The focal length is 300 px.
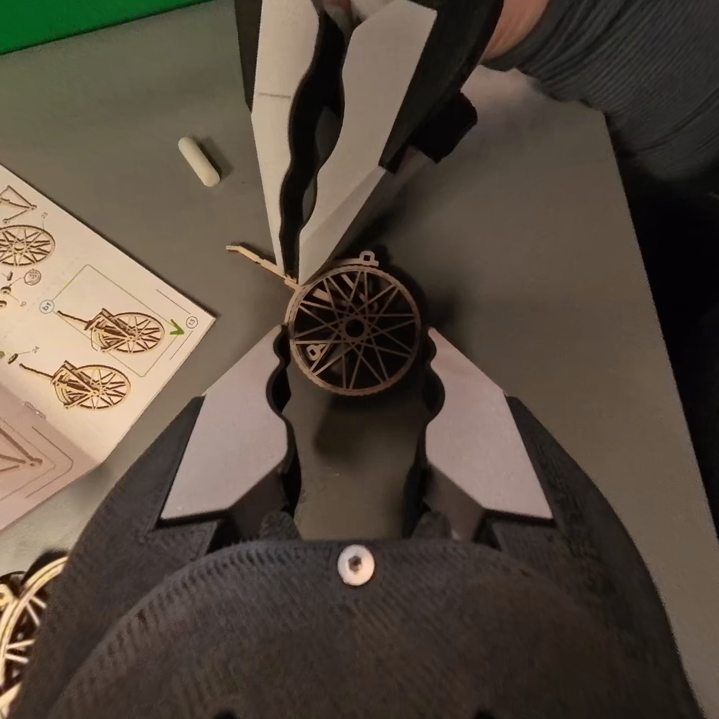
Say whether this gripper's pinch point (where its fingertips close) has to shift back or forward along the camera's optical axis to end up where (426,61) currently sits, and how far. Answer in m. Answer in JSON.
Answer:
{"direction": "back", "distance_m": 0.060}

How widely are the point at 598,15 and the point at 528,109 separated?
0.051 meters

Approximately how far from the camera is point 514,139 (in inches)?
6.90

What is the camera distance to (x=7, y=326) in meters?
0.156

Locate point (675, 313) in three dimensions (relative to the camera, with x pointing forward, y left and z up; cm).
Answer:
(25.2, -26.3, 3.8)

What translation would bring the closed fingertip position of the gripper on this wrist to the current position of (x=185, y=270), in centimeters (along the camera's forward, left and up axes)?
(1.0, 9.4, 3.2)

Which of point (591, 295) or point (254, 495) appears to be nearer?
point (254, 495)

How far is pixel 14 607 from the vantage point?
4.87 inches

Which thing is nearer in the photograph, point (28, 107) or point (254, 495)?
point (254, 495)

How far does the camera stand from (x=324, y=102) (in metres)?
0.123

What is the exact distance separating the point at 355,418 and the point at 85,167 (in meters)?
0.209

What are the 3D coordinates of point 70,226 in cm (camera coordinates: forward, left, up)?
(16.6, 15.9, 7.3)

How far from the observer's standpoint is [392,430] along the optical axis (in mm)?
148

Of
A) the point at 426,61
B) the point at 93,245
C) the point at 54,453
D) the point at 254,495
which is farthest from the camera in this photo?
the point at 93,245

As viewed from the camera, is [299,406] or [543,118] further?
[543,118]

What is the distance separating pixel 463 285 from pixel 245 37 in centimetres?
13.5

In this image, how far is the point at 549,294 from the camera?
0.160m

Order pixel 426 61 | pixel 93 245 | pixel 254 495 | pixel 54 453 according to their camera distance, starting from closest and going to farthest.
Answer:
pixel 254 495 < pixel 426 61 < pixel 54 453 < pixel 93 245

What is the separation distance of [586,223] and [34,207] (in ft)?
1.004

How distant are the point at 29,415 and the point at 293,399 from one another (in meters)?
0.128

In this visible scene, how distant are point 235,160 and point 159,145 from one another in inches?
1.80

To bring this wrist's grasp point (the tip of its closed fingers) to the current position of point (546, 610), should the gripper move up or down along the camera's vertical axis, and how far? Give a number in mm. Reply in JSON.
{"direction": "down", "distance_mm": 53}

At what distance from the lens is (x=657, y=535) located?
139 millimetres

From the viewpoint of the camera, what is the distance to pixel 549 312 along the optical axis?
6.22 inches

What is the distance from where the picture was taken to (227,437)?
78mm

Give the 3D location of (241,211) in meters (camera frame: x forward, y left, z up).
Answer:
(0.168, 0.066, 0.083)

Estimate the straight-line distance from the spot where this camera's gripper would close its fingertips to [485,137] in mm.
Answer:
137
